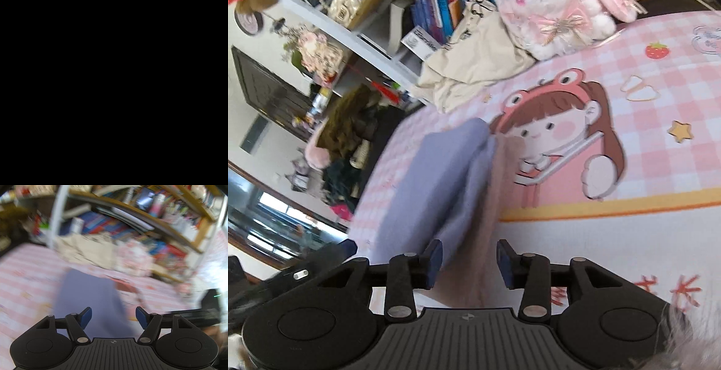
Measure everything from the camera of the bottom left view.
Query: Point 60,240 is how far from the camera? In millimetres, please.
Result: 425 millimetres.
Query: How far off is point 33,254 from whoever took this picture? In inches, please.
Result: 15.2 inches.
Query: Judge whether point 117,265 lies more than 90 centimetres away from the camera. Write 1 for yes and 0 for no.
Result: 0
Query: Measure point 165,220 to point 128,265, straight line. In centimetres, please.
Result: 33.7 centimetres.
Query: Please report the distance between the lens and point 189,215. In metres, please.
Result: 0.410 metres.
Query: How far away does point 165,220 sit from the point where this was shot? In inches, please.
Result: 18.2 inches.
